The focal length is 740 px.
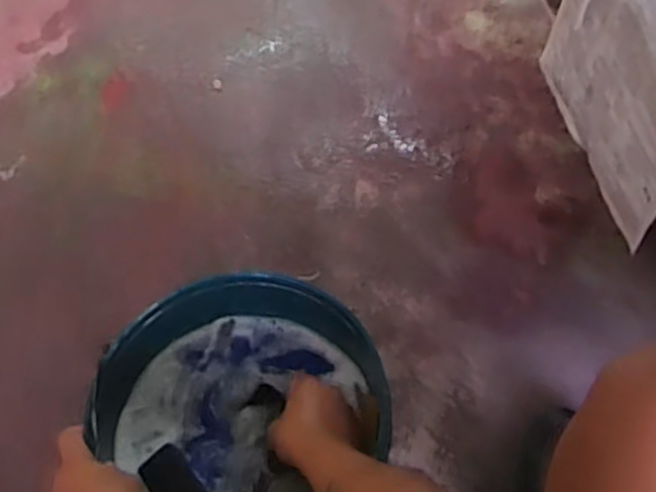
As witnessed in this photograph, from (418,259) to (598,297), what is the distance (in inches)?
11.10

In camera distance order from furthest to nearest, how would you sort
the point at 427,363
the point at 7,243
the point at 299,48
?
the point at 299,48
the point at 7,243
the point at 427,363

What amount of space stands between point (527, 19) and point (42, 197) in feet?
3.285

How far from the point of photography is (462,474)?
1.043 m

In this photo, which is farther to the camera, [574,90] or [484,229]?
[484,229]

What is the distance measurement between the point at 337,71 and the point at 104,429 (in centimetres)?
88.1

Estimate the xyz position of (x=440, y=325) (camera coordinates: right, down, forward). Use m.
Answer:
(0.171, 0.120, 1.135)

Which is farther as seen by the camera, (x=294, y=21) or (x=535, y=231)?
(x=294, y=21)

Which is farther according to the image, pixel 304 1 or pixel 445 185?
pixel 304 1

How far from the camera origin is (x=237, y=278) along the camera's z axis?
2.732ft

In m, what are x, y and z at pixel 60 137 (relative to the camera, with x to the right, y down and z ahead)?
(-0.502, -0.205, 1.380)

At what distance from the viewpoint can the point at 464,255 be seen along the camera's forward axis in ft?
3.881

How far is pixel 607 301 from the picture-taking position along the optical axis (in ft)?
3.813

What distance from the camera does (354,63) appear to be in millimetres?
1445

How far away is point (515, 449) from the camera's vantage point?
104.2cm

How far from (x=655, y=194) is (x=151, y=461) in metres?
0.604

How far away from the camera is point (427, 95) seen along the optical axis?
141.8 centimetres

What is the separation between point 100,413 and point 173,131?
0.730 metres

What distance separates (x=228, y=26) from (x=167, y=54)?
0.449 ft

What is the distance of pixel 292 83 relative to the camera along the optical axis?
1.427 m

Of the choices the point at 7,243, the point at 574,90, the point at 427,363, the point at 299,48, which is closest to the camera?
the point at 574,90

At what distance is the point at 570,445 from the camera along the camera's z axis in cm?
60.3

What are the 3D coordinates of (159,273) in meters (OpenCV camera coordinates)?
(-0.271, 0.045, 1.189)
